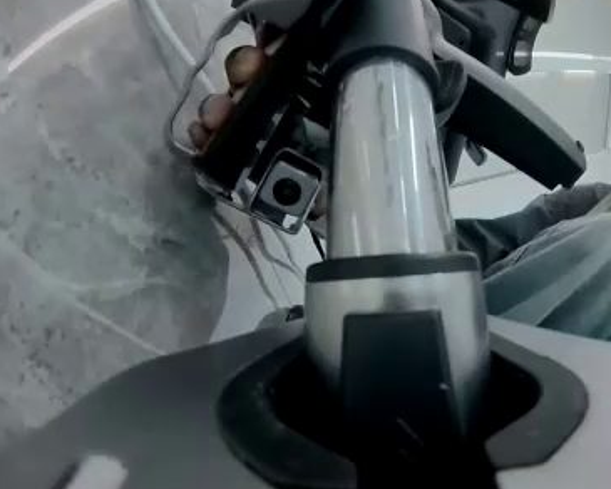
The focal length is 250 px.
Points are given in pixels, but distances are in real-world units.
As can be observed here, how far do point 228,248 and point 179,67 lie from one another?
148 mm

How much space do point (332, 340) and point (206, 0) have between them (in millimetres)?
315

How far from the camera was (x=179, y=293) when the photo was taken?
15.5 cm

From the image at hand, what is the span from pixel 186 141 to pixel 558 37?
2.211m

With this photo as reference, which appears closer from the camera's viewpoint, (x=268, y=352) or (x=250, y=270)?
(x=268, y=352)

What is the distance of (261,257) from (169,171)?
15.5 centimetres

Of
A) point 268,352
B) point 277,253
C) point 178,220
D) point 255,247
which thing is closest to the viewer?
point 268,352

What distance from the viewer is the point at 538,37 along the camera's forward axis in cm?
79.9

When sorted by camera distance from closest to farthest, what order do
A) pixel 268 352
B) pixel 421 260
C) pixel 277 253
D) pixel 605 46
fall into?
pixel 421 260 → pixel 268 352 → pixel 277 253 → pixel 605 46

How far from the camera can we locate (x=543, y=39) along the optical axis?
2.602 ft

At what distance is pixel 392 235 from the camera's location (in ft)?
0.264

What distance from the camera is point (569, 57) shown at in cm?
76.3

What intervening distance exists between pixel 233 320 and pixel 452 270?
0.181 m

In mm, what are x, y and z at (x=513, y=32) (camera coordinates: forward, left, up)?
(576, -820, 894)

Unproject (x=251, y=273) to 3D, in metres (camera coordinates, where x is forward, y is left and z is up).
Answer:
(0.268, 0.054, -0.030)

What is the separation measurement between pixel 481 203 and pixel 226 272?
1771 millimetres

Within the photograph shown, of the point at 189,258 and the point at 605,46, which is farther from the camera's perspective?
the point at 605,46

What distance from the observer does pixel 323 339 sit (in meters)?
0.096

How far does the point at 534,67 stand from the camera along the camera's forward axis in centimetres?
88.6

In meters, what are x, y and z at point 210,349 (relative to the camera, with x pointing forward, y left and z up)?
(0.117, 0.044, -0.047)

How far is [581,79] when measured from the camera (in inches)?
32.56

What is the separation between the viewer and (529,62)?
26.33 inches

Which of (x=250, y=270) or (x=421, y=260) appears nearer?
(x=421, y=260)
